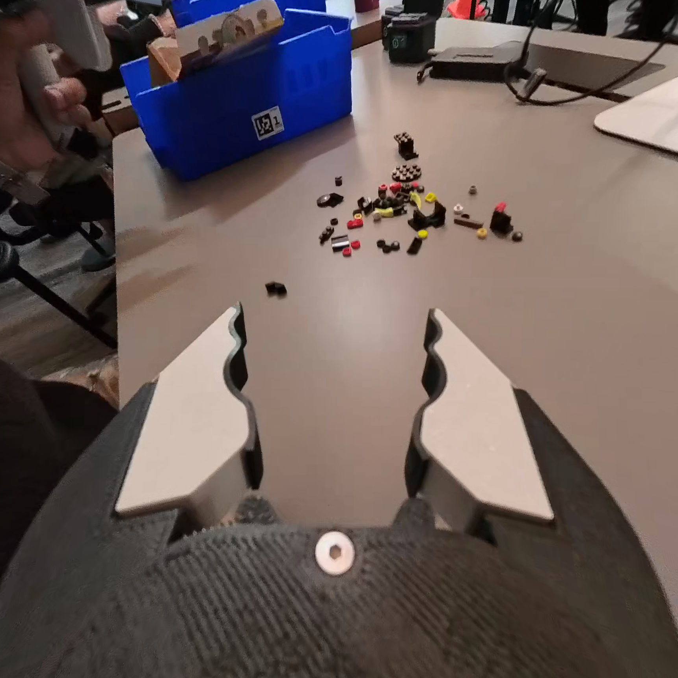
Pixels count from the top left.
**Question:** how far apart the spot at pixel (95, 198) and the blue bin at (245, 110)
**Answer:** 96.8 centimeters

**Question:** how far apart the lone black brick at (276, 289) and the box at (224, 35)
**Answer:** 28.9 centimeters

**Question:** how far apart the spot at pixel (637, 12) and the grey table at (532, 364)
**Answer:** 192.9 centimeters

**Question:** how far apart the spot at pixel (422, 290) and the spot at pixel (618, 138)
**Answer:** 28.4 centimeters

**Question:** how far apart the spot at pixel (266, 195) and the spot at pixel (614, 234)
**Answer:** 33.8 centimeters

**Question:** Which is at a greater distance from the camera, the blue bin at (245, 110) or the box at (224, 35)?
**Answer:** The blue bin

